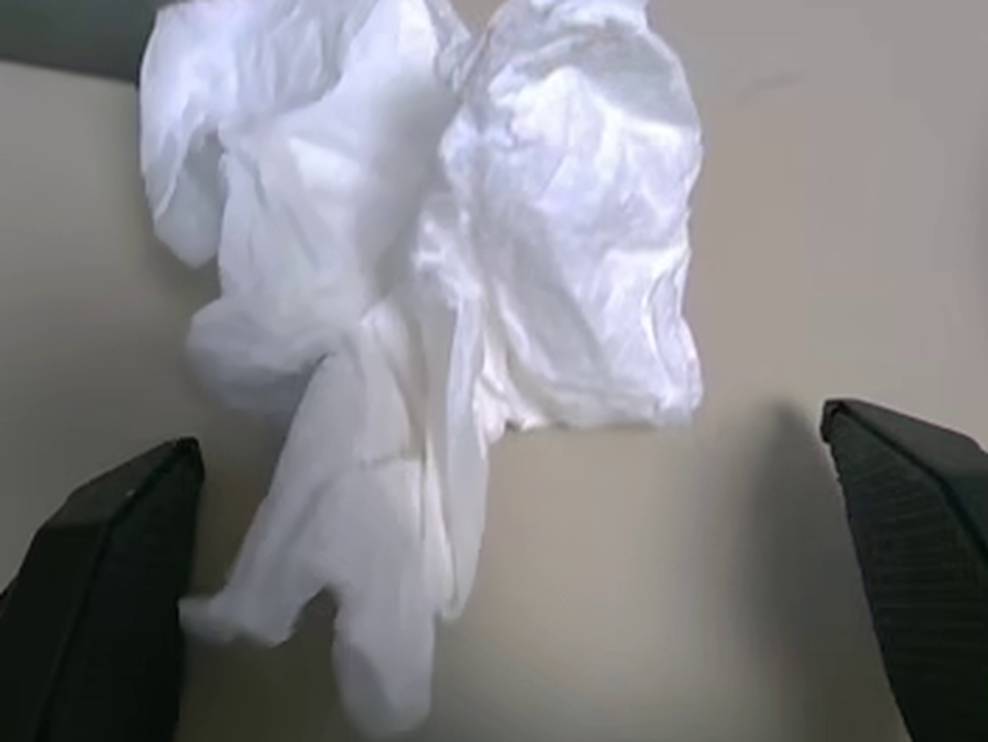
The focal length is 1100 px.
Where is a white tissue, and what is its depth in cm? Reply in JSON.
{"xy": [438, 211], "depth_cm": 10.8}
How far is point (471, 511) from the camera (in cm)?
11.7
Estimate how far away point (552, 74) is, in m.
0.101
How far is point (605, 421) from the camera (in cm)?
12.5
